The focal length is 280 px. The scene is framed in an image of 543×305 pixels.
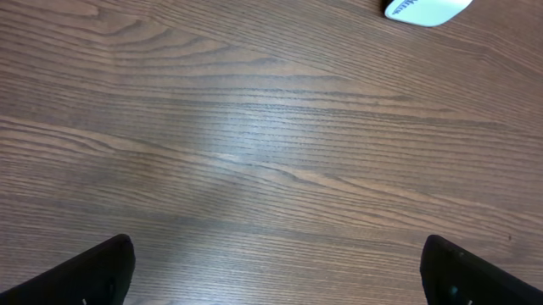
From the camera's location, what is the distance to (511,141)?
407 millimetres

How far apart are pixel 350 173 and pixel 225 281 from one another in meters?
0.194

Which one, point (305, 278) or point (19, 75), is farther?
point (305, 278)

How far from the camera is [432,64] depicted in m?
0.369

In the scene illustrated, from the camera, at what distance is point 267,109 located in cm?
31.4

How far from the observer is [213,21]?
298 millimetres

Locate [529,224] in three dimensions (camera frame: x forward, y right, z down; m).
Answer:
(0.418, 0.393, 0.110)

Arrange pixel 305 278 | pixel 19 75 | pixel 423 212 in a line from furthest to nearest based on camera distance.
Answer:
pixel 423 212 > pixel 305 278 > pixel 19 75

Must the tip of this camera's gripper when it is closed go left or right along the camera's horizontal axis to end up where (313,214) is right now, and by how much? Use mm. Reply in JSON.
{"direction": "right", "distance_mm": 50}

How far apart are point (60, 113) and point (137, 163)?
0.084m

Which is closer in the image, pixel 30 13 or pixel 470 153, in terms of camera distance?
pixel 30 13

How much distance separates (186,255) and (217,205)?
0.062 meters

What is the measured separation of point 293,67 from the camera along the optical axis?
0.321 m

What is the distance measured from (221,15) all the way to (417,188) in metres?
0.326

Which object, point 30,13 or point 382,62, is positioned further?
point 382,62

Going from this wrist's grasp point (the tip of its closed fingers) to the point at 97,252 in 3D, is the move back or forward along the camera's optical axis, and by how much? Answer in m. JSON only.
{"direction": "back", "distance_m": 0.019}

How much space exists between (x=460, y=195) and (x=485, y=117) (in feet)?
0.394

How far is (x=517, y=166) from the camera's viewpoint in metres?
0.410

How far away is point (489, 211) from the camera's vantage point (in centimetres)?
39.9

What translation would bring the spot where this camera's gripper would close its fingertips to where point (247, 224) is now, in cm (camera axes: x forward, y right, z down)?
(21.5, -2.8, 4.7)

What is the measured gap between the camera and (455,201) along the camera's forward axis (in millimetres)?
383

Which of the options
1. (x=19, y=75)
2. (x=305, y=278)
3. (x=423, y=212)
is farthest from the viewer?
(x=423, y=212)

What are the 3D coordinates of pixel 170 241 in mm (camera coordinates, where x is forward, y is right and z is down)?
(290, -108, 94)

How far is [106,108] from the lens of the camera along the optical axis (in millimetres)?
273

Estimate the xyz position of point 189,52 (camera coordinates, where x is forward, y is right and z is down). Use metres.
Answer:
(0.292, -0.088, -0.107)

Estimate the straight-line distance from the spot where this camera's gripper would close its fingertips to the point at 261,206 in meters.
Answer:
0.221

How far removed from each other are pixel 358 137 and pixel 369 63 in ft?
0.309
